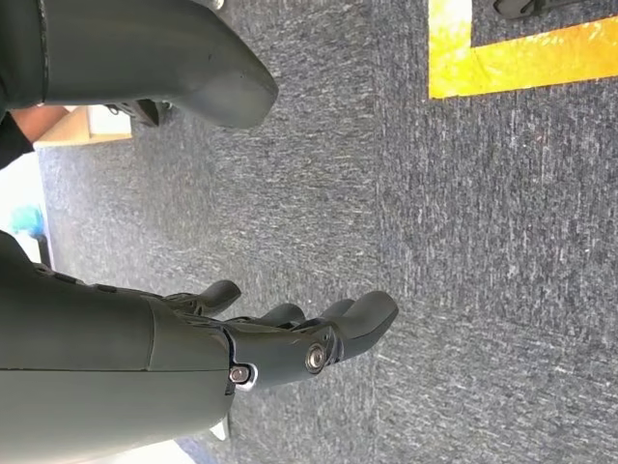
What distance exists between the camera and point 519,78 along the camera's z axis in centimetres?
58.2

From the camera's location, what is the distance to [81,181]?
7.461 feet

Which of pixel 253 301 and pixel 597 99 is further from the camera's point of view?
pixel 253 301

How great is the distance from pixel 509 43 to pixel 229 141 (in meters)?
0.721

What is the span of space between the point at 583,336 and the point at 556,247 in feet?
0.406

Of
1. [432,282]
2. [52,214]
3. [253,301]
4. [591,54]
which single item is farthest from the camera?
[52,214]

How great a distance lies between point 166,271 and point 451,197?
3.968ft

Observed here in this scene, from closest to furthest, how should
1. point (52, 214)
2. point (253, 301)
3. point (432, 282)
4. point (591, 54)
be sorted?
point (591, 54) < point (432, 282) < point (253, 301) < point (52, 214)

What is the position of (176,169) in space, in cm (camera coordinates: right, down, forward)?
(-44.8, -21.0, 137.2)

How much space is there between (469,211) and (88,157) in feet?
6.661

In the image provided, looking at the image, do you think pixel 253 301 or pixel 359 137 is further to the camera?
pixel 253 301

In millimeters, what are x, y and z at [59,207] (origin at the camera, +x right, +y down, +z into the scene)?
(-1773, -176, 2812)

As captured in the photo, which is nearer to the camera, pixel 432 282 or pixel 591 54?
pixel 591 54

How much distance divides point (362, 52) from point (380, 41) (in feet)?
0.135

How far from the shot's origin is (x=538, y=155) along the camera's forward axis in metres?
0.582

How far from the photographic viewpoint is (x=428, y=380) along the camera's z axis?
2.553 ft

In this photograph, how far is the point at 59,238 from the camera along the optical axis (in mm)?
2967

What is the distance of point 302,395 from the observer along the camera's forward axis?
3.510ft

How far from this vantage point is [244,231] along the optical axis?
113.6cm

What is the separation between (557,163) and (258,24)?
0.694 m

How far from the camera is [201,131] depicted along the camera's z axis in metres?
1.213

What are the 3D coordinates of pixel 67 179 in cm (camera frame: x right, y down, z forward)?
(-153.5, -33.5, 251.9)

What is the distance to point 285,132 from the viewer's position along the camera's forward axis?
946mm
